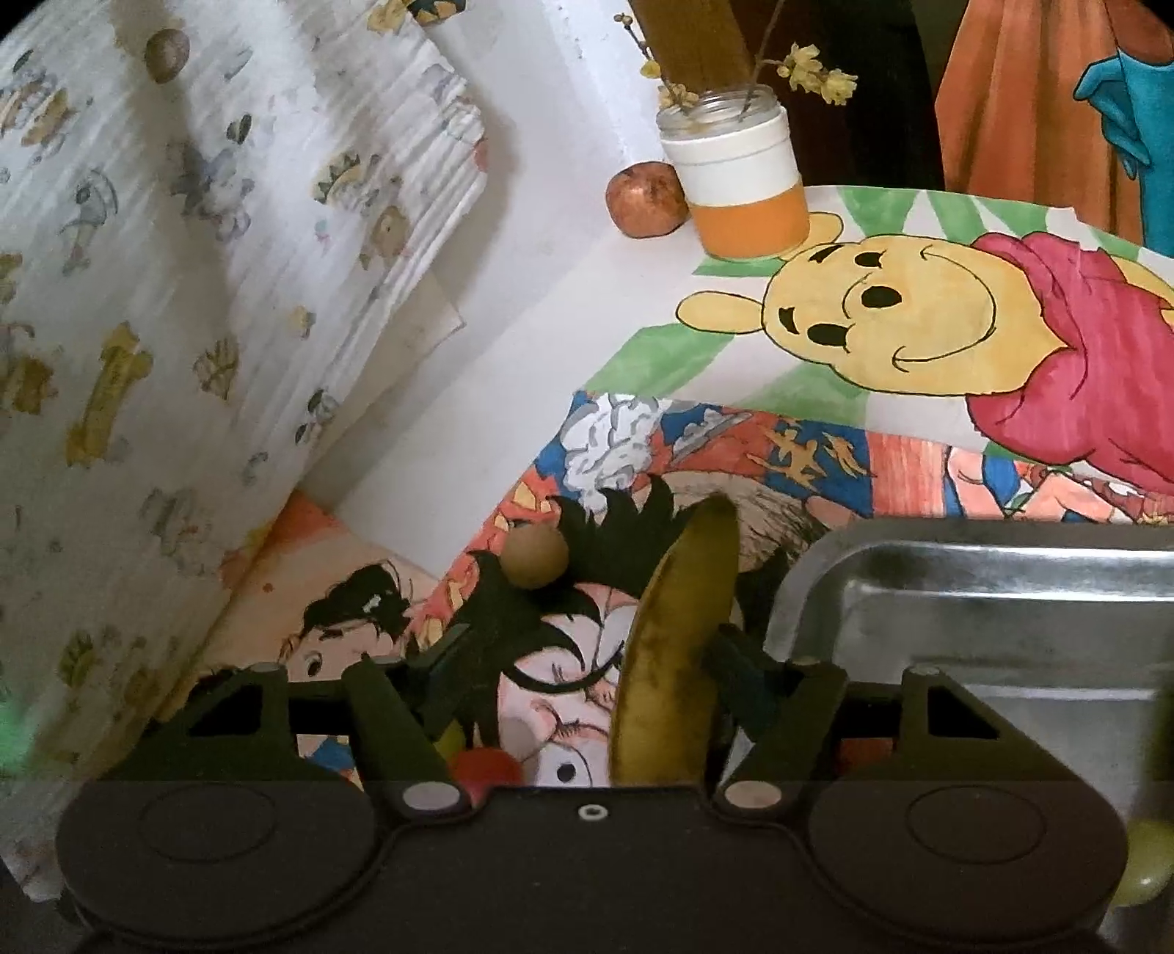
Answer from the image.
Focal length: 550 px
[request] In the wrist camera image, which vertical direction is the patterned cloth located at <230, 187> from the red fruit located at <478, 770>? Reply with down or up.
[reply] up
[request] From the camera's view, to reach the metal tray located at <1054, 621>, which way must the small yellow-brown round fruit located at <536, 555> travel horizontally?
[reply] right
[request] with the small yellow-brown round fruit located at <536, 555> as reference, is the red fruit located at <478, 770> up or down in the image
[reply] down
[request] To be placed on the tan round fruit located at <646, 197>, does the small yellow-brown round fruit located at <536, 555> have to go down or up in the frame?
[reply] up
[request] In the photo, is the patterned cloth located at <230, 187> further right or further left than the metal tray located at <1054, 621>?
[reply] left
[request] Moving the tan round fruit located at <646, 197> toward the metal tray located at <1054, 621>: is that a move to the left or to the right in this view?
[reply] right
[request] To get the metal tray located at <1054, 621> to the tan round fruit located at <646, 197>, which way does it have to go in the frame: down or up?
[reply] up
